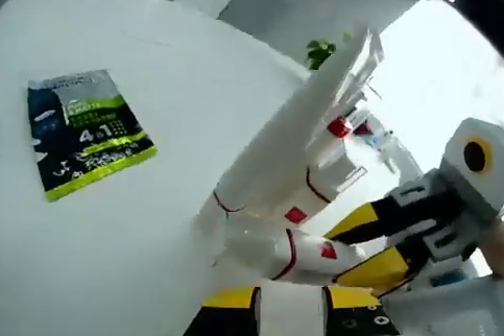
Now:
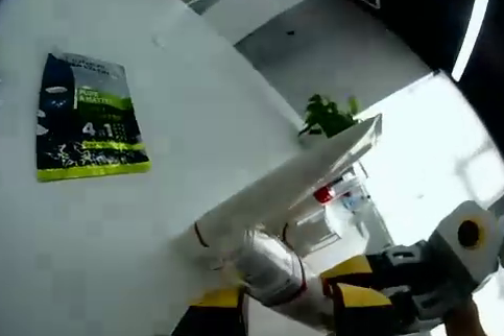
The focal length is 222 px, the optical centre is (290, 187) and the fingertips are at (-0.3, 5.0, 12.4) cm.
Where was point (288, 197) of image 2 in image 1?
[299, 140]
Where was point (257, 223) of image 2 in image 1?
[273, 175]
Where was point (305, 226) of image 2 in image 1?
[327, 167]
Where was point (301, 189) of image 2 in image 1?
[309, 128]
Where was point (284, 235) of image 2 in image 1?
[308, 180]
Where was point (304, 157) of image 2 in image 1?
[302, 92]
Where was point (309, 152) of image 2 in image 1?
[309, 83]
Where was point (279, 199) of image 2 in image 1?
[288, 144]
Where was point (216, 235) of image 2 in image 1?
[234, 198]
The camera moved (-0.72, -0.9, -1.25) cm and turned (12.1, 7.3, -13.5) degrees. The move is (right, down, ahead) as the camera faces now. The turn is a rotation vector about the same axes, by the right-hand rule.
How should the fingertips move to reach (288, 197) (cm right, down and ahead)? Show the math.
Match in image 1: (299, 140)
Lens distortion: small
Corrected for the turn = (299, 140) rotated by (-12.1, -7.3, 13.5) degrees = (276, 187)
Parallax in x = 276 - 288 = -12 px
Pixels from centre = 276 - 290 = -14 px
Depth = (focal length × move right - pixels from centre × move ahead) / parallax = (222 × (-0.72) - (-14) × (-1.25)) / (-12) = (-159.84 - 17.5) / (-12) = -177.34 / (-12) = 14.8 cm
Right of the camera = (x - centre x) × depth / focal length = (288 - 290) × 14.8 / 222 = -0.1 cm
Down from the camera = (y - centre y) × depth / focal length = (197 - 187) × 14.8 / 222 = 0.7 cm
From the fingertips = (right, down, depth) - fingertips = (-0.1, 0.7, 14.8) - (-0.3, 5.0, 12.4) = (0.2, -4.3, 2.4) cm
Is that point where the fingertips would close? no
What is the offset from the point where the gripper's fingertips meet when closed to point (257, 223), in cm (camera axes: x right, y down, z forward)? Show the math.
Match in image 1: (273, 175)
Lens distortion: small
Corrected for the turn = (273, 175) rotated by (-12.1, -7.3, 13.5) degrees = (242, 215)
Parallax in x = 242 - 257 = -15 px
Pixels from centre = 242 - 290 = -48 px
Depth = (focal length × move right - pixels from centre × move ahead) / parallax = (222 × (-0.72) - (-48) × (-1.25)) / (-15) = (-159.84 - 60) / (-15) = -219.84 / (-15) = 14.7 cm
Right of the camera = (x - centre x) × depth / focal length = (257 - 290) × 14.7 / 222 = -2.2 cm
Down from the camera = (y - centre y) × depth / focal length = (223 - 187) × 14.7 / 222 = 2.4 cm
From the fingertips = (right, down, depth) - fingertips = (-2.2, 2.4, 14.7) - (-0.3, 5.0, 12.4) = (-1.9, -2.6, 2.3) cm
Is that point where the fingertips would close? no
